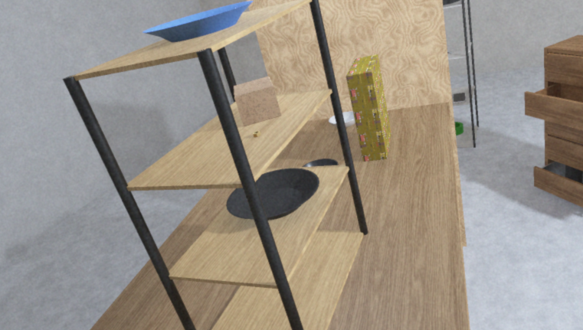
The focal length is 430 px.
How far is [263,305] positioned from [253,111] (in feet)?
1.048

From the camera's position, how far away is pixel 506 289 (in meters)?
1.530

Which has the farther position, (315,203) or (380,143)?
(380,143)

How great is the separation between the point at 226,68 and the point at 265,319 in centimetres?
42.5

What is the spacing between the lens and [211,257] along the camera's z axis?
609mm

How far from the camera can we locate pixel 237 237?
63.9 cm

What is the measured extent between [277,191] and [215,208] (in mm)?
381

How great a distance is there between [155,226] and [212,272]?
2.205 metres

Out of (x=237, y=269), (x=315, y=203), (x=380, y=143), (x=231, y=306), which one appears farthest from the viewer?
(x=380, y=143)

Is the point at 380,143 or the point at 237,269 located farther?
the point at 380,143

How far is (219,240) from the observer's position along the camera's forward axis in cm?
64.6

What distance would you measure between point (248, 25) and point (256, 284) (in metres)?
0.312

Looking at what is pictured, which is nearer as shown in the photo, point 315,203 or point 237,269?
point 237,269

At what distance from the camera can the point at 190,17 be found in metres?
0.608

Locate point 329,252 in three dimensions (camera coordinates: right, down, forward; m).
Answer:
(0.069, 0.160, 0.787)

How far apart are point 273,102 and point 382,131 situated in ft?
1.603

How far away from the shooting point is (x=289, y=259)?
0.559 meters

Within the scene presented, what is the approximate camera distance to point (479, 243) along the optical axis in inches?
69.83

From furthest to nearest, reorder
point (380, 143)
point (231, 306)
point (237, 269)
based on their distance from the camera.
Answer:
point (380, 143), point (231, 306), point (237, 269)

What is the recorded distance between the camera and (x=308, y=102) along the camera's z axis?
66.3 cm

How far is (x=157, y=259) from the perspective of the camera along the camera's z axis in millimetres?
580

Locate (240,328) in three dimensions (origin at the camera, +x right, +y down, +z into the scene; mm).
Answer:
(-79, 256, 672)

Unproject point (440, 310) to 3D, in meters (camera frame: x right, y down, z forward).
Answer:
(0.214, 0.208, 0.612)
